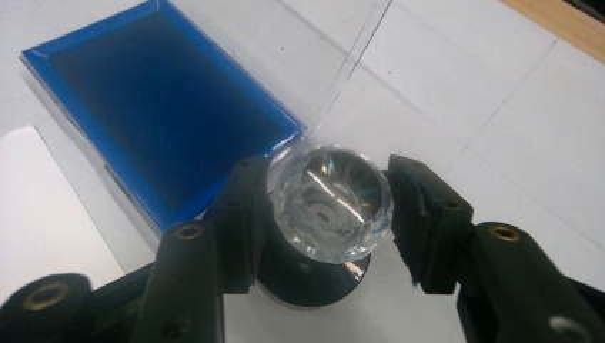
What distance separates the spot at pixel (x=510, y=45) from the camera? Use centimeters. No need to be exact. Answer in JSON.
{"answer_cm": 24}
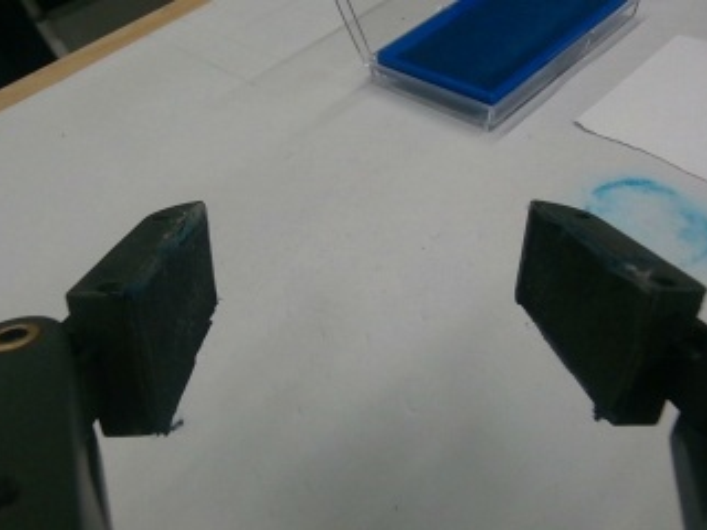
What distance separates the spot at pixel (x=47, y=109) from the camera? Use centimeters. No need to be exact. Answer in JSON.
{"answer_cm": 33}
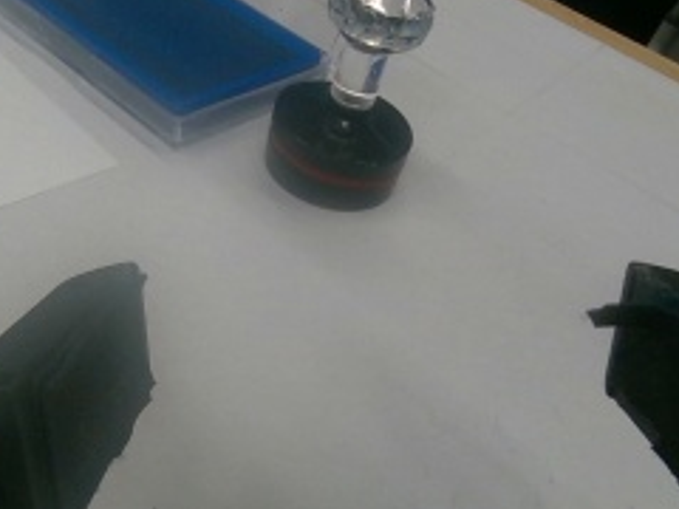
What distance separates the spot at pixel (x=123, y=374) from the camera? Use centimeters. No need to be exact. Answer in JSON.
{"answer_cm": 8}
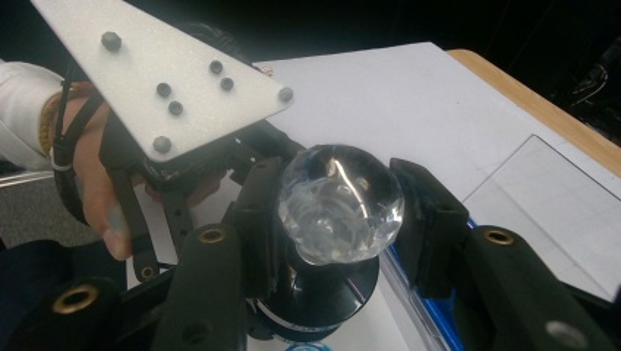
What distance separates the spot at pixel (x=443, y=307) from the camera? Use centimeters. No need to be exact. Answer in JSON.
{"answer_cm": 22}
